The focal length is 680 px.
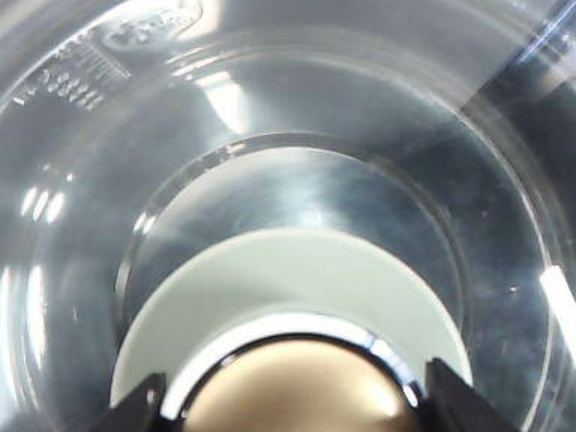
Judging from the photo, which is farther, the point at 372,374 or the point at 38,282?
the point at 38,282

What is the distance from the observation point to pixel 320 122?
0.259 m

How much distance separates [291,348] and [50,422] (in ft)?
0.531

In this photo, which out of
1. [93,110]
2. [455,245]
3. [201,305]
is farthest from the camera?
[455,245]

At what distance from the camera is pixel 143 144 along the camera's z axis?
0.801 ft

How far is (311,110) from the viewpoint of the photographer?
25.6cm

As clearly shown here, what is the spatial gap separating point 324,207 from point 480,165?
6.1 cm

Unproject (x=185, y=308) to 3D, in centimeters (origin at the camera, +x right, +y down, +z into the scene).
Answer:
(-2.1, 1.9, 14.2)

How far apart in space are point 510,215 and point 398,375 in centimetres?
15.6

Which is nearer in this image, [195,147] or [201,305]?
[201,305]

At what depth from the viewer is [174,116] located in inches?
9.57

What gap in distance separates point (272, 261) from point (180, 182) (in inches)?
5.14

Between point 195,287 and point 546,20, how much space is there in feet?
0.352

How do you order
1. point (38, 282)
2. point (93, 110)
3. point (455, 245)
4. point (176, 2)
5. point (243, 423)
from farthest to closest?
point (455, 245), point (38, 282), point (93, 110), point (176, 2), point (243, 423)

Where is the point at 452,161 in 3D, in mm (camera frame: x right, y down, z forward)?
(61, -20, 253)

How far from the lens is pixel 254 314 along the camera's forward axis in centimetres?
12.4

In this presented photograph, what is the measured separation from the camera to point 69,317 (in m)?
0.250

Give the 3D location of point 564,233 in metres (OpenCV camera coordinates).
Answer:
(0.094, 0.006, 0.230)

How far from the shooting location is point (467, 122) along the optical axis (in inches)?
9.68

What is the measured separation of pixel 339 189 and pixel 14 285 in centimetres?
12.2

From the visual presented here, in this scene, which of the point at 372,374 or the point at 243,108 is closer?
the point at 372,374

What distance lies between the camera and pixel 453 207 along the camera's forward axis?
25.8cm

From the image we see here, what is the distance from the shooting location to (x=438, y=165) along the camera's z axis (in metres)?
0.256
